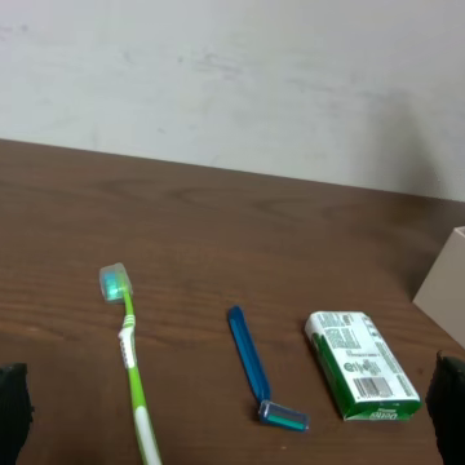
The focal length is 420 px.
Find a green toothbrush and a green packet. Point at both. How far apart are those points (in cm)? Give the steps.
Green toothbrush: at (116, 288), depth: about 34.4 cm
Green packet: at (368, 382), depth: about 29.2 cm
Offset in the image plane: about 19.8 cm
Depth offset = 34.4 - 29.2 = 5.2 cm
Distance = sqrt(offset in the image plane^2 + depth offset^2) = sqrt(19.8^2 + 5.2^2) = 20.5 cm
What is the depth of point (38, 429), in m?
0.244
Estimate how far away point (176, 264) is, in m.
0.406
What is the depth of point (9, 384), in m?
0.086
